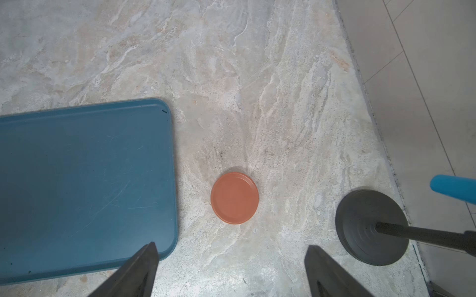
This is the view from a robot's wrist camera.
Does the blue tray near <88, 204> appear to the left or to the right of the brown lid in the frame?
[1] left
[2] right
[1] left
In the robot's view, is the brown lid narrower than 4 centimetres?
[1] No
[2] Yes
[1] No
